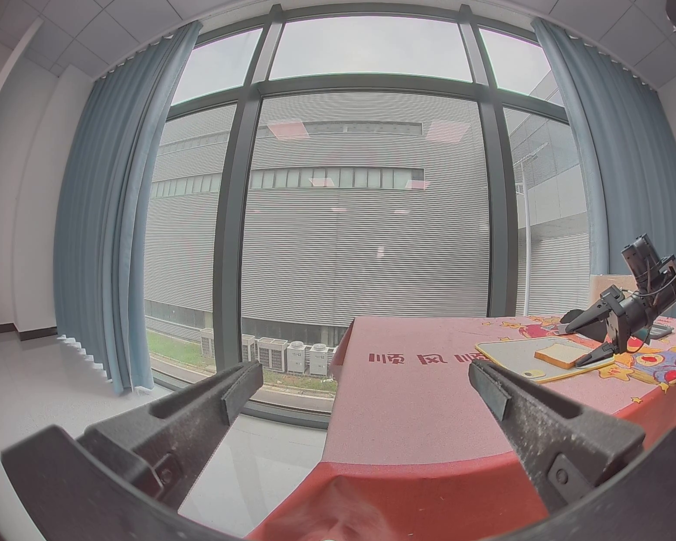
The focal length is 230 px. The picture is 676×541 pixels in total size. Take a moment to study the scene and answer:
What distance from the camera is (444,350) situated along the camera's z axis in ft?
1.418

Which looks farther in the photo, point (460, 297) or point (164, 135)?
point (164, 135)

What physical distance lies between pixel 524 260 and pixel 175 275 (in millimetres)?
2093

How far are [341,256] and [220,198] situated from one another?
717 mm

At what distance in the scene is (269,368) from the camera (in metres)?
1.275

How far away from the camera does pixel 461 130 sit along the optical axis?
3.448 ft

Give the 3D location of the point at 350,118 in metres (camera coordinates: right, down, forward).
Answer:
(0.057, -0.871, 1.139)

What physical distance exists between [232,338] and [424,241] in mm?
1166

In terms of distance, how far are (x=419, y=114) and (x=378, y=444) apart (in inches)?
57.17

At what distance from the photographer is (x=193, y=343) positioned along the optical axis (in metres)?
1.313

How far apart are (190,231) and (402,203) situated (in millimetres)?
1279

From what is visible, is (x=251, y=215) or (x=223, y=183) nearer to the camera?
(x=223, y=183)

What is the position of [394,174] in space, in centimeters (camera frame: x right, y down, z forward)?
(29.6, -51.0, 111.9)

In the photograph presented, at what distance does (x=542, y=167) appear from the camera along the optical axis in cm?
95.3

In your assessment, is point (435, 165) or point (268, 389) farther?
point (268, 389)

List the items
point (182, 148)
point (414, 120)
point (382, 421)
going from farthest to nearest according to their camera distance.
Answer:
point (182, 148) > point (414, 120) > point (382, 421)

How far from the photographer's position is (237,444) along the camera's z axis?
3.100 feet

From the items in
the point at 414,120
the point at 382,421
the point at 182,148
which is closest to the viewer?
the point at 382,421

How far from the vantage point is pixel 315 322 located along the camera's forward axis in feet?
3.993

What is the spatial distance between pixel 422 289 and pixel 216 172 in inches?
54.24

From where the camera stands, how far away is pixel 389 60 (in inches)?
42.46

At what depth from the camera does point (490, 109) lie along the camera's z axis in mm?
922

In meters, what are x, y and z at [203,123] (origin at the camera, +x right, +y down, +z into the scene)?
(-0.933, -0.966, 1.230)
